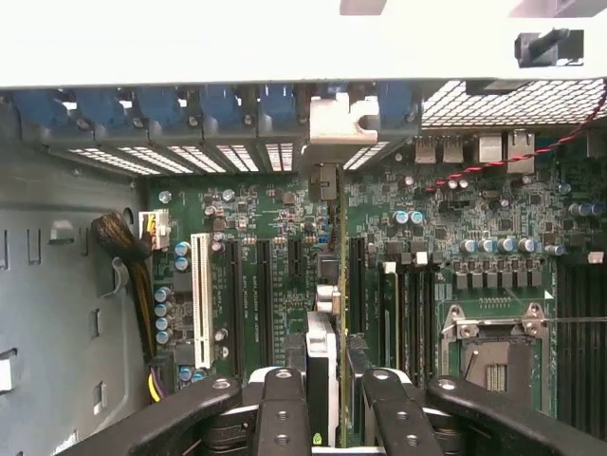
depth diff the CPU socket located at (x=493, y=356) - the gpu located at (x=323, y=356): 12 cm
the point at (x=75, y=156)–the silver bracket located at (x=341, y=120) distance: 12 cm
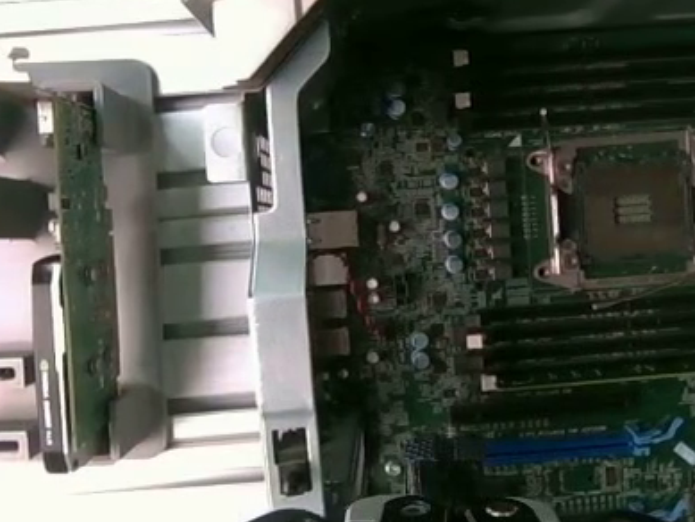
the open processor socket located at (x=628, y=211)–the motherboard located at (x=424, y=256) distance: 10 cm
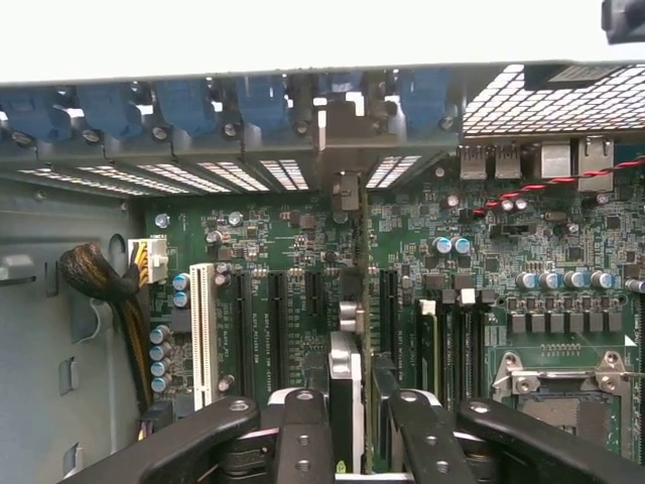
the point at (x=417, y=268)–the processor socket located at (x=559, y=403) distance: 11 cm
